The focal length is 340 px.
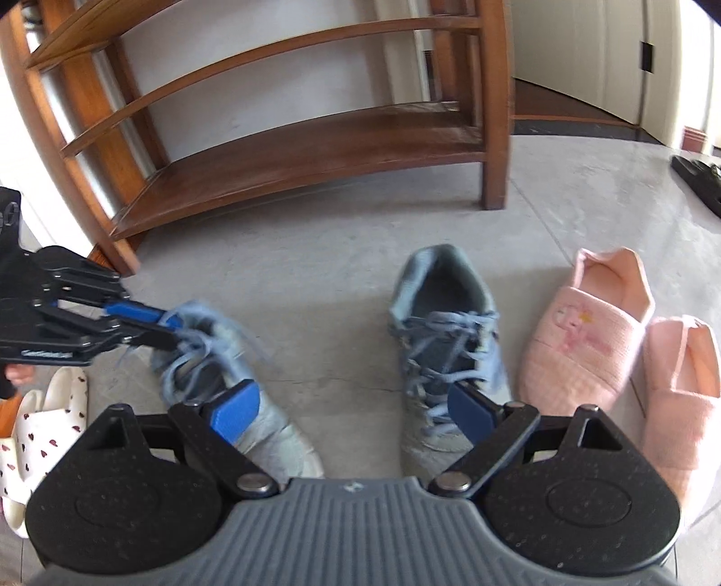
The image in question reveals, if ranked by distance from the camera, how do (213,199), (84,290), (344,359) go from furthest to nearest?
1. (213,199)
2. (344,359)
3. (84,290)

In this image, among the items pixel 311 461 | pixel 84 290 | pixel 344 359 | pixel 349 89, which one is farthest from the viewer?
pixel 349 89

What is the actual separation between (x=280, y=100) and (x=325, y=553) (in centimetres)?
74.0

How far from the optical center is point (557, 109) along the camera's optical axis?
768mm

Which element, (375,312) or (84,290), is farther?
(375,312)

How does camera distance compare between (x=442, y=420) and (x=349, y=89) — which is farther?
(x=349, y=89)

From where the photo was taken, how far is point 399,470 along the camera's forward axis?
0.25 metres

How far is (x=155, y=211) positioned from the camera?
1.527 feet

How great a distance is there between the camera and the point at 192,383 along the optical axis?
238 millimetres

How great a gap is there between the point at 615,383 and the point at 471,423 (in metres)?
0.20

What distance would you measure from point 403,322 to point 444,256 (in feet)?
0.27

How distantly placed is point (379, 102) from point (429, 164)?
0.31 meters

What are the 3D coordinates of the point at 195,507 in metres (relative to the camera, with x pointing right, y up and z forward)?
(-0.030, -0.036, 0.047)

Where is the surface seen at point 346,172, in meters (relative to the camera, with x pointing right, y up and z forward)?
(-0.020, 0.180, 0.422)

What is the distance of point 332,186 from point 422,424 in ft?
1.59

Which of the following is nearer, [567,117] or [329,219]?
[329,219]

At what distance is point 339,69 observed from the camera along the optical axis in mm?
551

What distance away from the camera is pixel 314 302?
396 mm

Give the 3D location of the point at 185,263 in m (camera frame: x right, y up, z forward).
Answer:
(-0.300, 0.074, 0.512)

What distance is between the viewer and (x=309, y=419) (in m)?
0.29

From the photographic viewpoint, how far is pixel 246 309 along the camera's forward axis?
410 millimetres

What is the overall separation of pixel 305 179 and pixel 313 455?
1.124ft

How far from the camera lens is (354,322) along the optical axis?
14.32 inches
